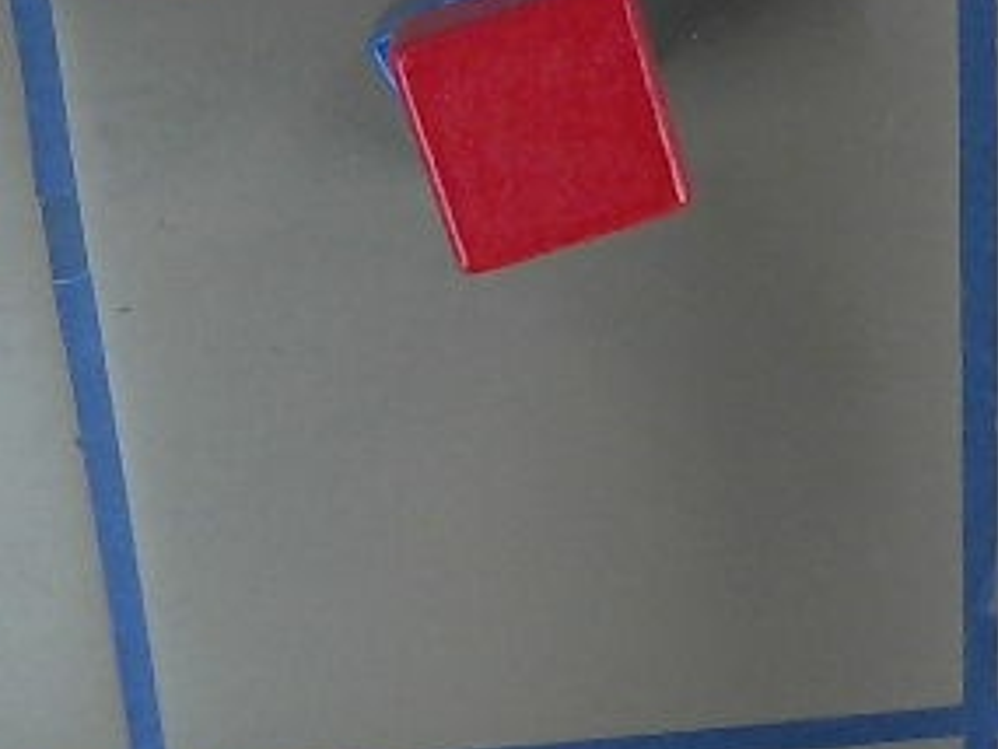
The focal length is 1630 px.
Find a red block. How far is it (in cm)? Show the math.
Position in the image: (527, 82)
Edge pixels: (423, 153), (656, 75)
Apparent span = sqrt((656 - 423)^2 + (153 - 75)^2) = 246 px
True span ≈ 4.8 cm
Distance = focal length * true span / apparent span = 1630 * 4.8 / 246 = 31.8 cm
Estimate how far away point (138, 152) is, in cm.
41.9
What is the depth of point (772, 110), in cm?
41.9
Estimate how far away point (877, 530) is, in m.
0.450
